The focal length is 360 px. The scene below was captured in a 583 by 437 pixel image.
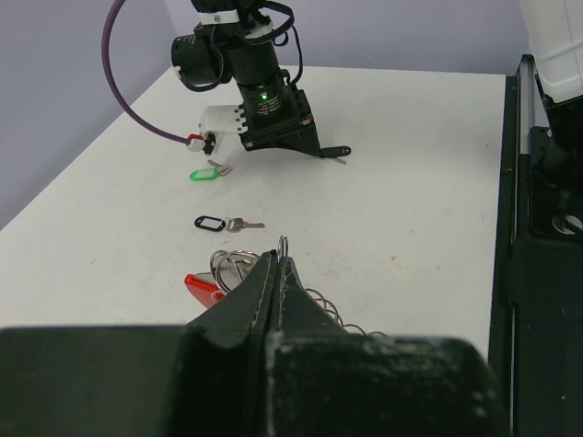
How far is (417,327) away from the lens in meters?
0.371

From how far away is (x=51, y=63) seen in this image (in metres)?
0.612

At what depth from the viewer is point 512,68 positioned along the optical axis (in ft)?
2.172

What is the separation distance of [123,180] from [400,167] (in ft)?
1.455

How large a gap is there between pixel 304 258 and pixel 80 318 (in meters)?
0.286

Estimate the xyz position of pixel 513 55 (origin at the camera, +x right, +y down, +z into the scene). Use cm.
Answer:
(39.8, -29.3, 64.7)

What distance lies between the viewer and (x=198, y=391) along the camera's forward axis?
0.135 feet

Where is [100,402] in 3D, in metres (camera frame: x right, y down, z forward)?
(-0.016, 0.015, 0.029)

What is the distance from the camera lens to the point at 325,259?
0.440 m

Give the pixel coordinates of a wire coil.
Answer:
[340,314]

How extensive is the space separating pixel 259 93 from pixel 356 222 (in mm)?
201

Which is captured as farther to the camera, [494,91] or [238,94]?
[238,94]

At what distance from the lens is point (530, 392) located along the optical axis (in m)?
0.318

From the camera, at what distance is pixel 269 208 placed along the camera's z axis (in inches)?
20.06

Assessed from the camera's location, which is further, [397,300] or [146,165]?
[146,165]

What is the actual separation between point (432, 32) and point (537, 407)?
62.2 centimetres

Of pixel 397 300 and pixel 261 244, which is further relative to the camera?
pixel 261 244

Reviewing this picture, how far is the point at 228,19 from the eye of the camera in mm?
355
